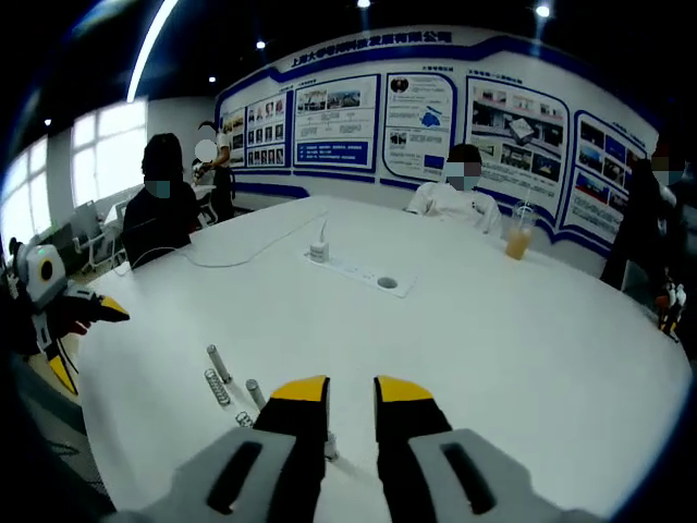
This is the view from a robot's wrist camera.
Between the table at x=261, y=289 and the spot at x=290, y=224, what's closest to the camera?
The table at x=261, y=289
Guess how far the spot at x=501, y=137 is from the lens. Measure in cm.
136.5 centimetres
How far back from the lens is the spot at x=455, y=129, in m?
1.559 metres
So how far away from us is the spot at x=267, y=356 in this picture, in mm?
276 millimetres
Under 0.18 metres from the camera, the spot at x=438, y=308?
No
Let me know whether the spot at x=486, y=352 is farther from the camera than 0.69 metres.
No
